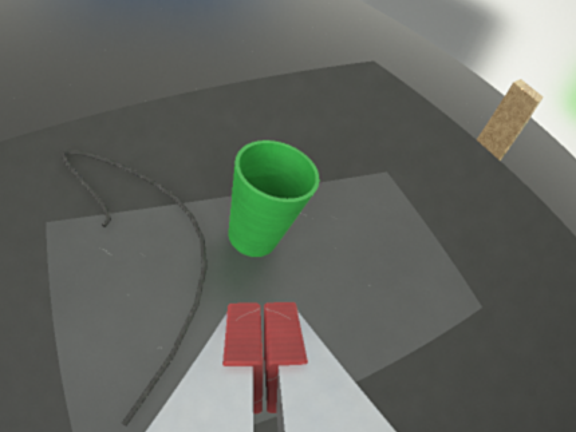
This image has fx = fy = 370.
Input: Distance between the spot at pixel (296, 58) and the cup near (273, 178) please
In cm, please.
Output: About 260.3 cm.
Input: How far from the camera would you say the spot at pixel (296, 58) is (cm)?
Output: About 265.8 cm.
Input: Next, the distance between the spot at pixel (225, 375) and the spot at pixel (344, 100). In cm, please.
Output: About 57.2 cm.
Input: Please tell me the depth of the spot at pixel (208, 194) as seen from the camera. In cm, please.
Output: About 37.4 cm.
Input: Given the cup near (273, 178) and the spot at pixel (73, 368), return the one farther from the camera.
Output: The cup near (273, 178).
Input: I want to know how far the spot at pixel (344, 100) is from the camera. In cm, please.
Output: About 58.6 cm.
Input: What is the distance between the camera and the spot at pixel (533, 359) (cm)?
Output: About 35.4 cm.
